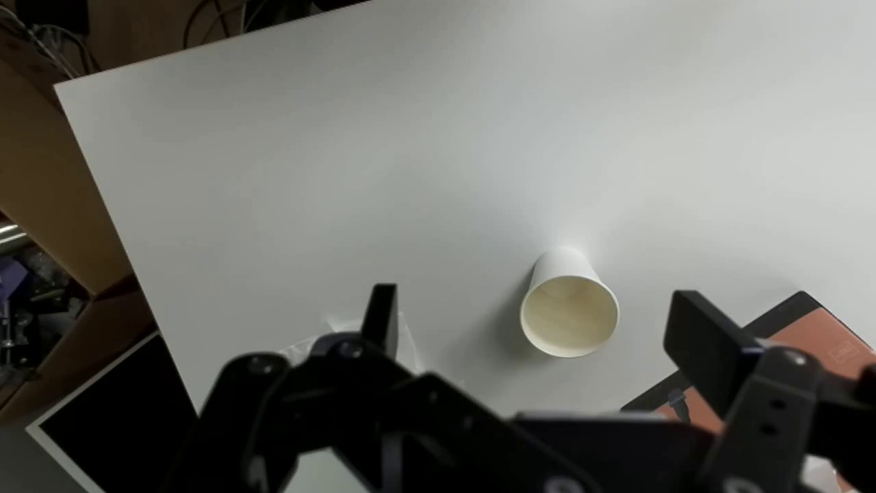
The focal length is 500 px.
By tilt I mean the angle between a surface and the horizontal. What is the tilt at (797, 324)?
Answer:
89°
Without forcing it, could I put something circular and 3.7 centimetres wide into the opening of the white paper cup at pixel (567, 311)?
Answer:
yep
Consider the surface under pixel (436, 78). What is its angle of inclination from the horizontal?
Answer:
0°
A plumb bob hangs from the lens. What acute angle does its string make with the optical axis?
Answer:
23°
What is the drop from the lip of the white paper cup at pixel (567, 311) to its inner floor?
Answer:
9.7 centimetres
